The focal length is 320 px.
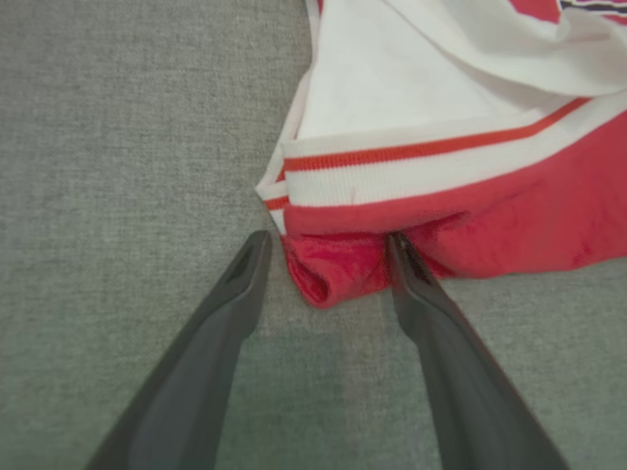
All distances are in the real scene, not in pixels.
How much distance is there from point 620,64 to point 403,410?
135 mm

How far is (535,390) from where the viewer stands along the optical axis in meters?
0.104

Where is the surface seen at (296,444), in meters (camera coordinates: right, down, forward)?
(-0.005, 0.059, 0.090)

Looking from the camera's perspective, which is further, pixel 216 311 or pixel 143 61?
pixel 143 61

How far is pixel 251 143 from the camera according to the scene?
0.336ft

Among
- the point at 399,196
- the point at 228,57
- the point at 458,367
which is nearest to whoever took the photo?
the point at 458,367

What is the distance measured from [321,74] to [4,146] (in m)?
0.097

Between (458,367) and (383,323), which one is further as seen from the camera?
(383,323)

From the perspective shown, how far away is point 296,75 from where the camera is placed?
11.0cm

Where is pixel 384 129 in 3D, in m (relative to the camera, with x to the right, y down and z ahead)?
(0.020, -0.029, 0.087)

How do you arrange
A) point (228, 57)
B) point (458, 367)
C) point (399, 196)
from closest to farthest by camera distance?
1. point (458, 367)
2. point (399, 196)
3. point (228, 57)

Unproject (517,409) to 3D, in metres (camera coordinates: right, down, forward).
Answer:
(0.036, 0.031, 0.055)

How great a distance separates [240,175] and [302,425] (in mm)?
76

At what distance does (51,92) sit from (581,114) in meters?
0.179

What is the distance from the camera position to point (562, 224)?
106mm

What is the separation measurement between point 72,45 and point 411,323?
0.449 ft

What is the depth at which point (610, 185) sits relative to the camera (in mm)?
111

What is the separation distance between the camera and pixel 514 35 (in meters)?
0.101

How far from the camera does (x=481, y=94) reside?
103 mm

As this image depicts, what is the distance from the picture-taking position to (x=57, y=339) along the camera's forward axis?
0.085m

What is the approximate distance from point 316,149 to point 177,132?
47mm

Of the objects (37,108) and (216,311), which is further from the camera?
(37,108)

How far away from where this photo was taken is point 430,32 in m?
0.103
